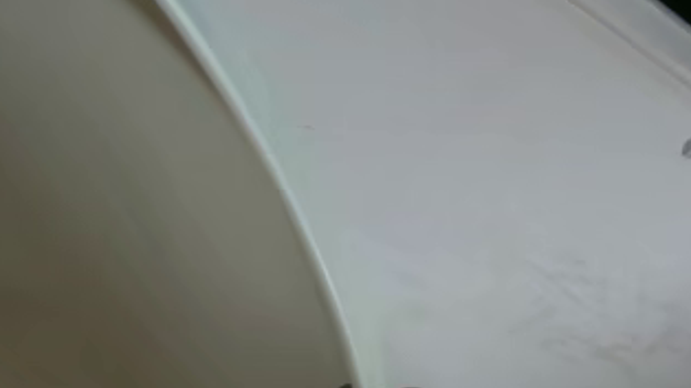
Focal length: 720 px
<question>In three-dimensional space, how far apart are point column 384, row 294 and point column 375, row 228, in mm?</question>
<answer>71 millimetres</answer>
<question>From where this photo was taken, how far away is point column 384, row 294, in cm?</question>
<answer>57.3 centimetres</answer>
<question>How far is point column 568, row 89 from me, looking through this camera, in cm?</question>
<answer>46.7 centimetres</answer>
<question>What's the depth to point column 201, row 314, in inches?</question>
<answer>4.5 inches</answer>
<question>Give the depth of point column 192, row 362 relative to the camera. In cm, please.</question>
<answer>11.7 centimetres</answer>
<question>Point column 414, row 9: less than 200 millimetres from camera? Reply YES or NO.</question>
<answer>NO</answer>
